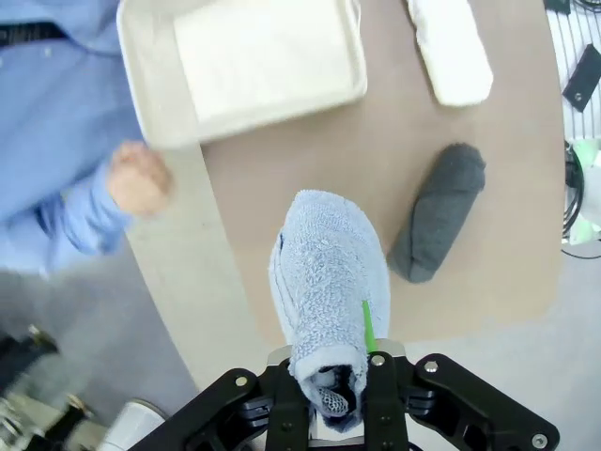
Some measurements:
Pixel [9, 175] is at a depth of 14 inches.
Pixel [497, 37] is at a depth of 15 inches.
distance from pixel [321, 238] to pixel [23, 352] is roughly 131 inches
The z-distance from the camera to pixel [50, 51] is 13 inches.
